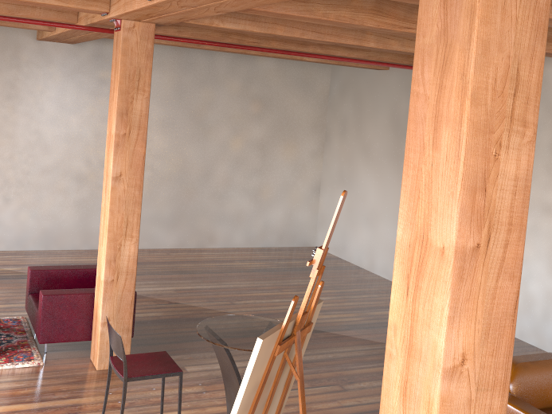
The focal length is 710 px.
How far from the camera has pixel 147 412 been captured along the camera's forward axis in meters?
5.64

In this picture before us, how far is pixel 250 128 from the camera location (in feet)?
38.4

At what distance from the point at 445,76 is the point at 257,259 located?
9135mm

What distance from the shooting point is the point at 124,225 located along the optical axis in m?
6.22

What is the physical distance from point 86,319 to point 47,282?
0.92 metres

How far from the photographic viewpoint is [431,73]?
88.3 inches

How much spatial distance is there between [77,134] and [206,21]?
16.0 feet

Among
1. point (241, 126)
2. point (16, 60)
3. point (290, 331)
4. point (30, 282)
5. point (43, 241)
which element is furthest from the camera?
point (241, 126)

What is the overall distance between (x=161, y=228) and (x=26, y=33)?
3610mm

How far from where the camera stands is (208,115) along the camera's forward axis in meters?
11.3

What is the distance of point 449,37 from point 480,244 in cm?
65

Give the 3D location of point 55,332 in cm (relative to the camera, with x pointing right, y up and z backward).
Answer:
(-199, -112, -647)

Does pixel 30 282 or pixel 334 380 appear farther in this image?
pixel 30 282

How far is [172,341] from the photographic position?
286 inches

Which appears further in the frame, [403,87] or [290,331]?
[403,87]

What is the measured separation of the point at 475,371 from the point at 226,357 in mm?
2674

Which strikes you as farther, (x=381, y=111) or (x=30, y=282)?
(x=381, y=111)

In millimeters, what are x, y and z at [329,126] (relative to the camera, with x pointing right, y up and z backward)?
(929, 1395, -12222)

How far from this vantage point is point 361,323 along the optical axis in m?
8.41

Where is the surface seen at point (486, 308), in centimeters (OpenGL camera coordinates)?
(66, -31, -225)

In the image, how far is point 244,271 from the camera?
10410 millimetres

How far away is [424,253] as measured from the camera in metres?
2.28

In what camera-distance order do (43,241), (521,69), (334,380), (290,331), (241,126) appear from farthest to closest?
(241,126)
(43,241)
(334,380)
(290,331)
(521,69)
